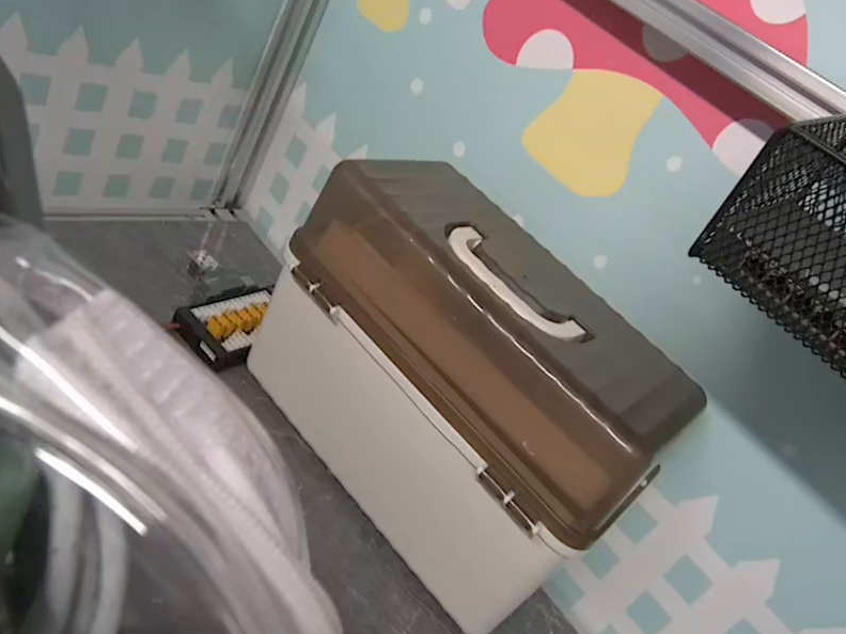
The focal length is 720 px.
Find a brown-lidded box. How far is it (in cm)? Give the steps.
Location: (557, 390)
Edge pixels: (322, 192), (646, 482)
Span in the image = √((646 − 322)² + (482 − 192)²) = 435 px
True span ≈ 31.9 cm
Depth = focal length × true span / span in the image = 720 × 31.9 / 435 = 52.8 cm
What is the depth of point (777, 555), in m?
0.56
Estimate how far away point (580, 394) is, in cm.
47.9
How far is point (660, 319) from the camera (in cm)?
60.8
